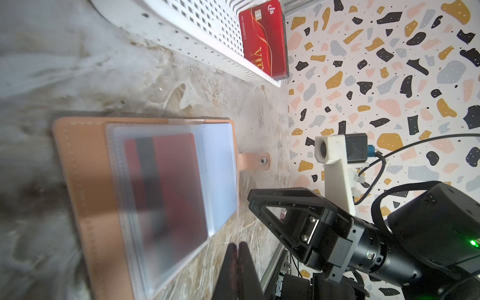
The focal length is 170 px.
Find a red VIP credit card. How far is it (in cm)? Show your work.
Pixel: (262, 22)
Edge pixels: (243, 44), (285, 38)
Apparent span = sqrt((285 - 243)**2 + (44 - 38)**2) = 42 px
Actual span ~ 5.8 cm
Depth = focal length * actual span / apparent span = 170 * 5.8 / 42 = 23.5 cm
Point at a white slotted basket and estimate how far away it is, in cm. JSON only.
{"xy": [195, 27], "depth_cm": 9.4}
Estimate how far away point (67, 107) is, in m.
0.076
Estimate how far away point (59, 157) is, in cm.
7.3
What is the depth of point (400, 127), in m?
0.515
